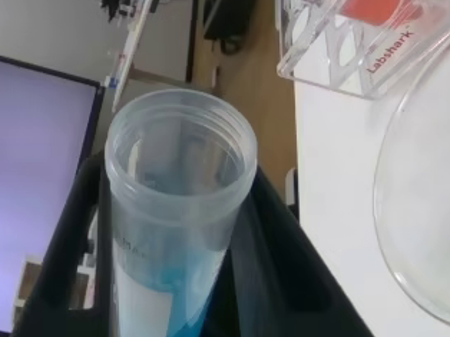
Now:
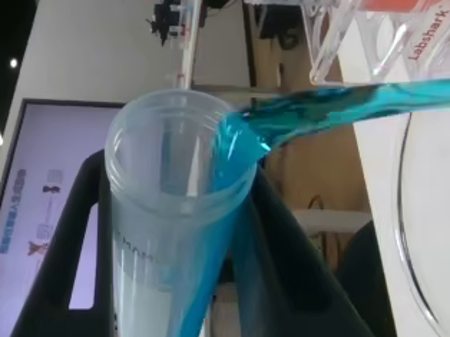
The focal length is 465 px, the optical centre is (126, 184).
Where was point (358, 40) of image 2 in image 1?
[324, 47]
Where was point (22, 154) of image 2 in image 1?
out of view
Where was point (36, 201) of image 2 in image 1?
out of view
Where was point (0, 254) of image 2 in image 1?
out of view
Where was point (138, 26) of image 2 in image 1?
out of view
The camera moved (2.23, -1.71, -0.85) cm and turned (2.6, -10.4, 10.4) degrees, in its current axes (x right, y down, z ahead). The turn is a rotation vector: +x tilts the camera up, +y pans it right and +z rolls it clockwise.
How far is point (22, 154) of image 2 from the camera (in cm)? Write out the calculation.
Same point in image 1: out of view, so can't triangulate
Depth by eye ≈ 330.9 cm
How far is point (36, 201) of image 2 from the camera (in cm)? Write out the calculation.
Same point in image 1: out of view, so can't triangulate
Depth by eye ≈ 314.2 cm
